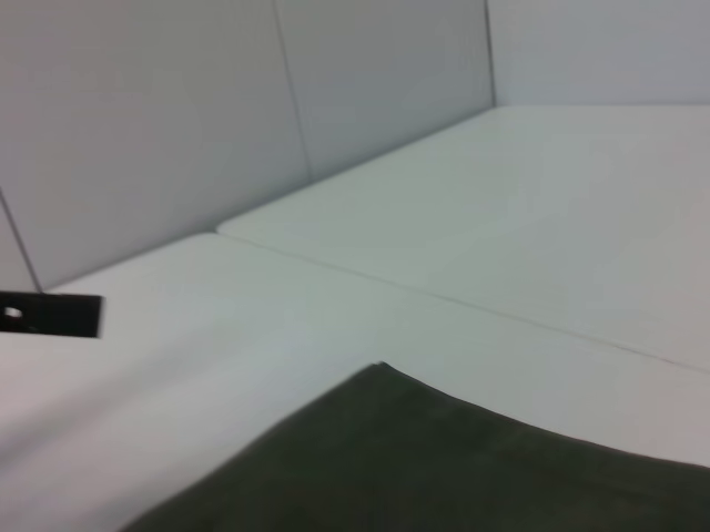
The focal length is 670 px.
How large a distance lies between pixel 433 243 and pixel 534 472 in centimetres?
34.8

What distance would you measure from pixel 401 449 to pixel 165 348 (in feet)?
0.860

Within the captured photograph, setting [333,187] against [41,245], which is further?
[333,187]

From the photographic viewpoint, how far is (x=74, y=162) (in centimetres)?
74.9

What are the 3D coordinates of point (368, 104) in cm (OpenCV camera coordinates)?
(1.0, -24.4, 100.5)

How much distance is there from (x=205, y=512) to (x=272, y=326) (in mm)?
217

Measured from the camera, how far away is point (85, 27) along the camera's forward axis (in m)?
0.730

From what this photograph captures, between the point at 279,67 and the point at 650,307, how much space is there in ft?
1.974

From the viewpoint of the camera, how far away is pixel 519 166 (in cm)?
84.0

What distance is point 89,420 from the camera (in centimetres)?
47.5

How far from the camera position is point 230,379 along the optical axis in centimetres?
48.8

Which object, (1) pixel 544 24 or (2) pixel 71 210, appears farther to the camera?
(1) pixel 544 24

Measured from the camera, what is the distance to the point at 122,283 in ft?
2.393

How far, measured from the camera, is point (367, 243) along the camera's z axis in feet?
2.291

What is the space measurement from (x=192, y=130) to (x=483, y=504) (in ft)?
2.090

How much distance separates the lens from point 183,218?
2.773 ft

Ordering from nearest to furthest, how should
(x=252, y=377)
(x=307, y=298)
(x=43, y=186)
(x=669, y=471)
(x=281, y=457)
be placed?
1. (x=669, y=471)
2. (x=281, y=457)
3. (x=252, y=377)
4. (x=307, y=298)
5. (x=43, y=186)

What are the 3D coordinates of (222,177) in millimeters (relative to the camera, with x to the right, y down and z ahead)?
(-180, -116, 870)

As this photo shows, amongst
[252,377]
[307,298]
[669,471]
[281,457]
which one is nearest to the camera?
[669,471]

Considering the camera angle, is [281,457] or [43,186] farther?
[43,186]

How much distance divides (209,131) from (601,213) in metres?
0.481

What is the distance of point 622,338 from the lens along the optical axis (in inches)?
17.17

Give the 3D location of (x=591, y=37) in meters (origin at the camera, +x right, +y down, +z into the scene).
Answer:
(0.335, -0.337, 0.989)
